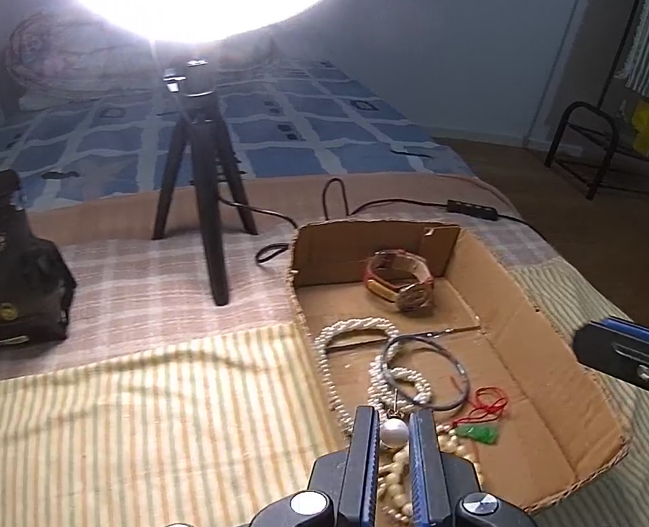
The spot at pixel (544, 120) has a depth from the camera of 76.6 inches.
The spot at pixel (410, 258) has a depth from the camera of 15.1 inches.
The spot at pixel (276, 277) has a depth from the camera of 15.6 inches.
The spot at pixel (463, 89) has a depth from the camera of 69.8 inches.
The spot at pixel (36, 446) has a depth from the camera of 8.8 inches.
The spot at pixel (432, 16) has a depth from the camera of 59.9 inches.
